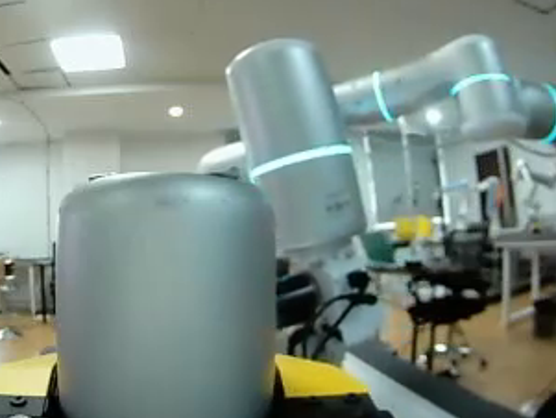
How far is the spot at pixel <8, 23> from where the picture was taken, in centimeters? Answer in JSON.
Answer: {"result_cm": 213.7}
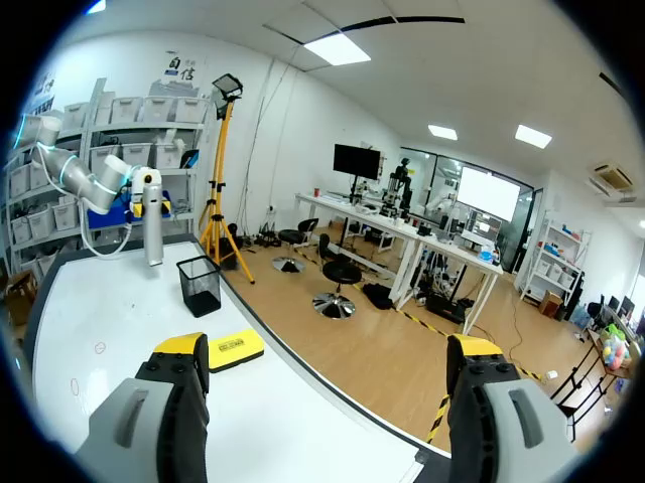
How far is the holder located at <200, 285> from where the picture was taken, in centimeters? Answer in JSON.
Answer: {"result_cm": 35.1}
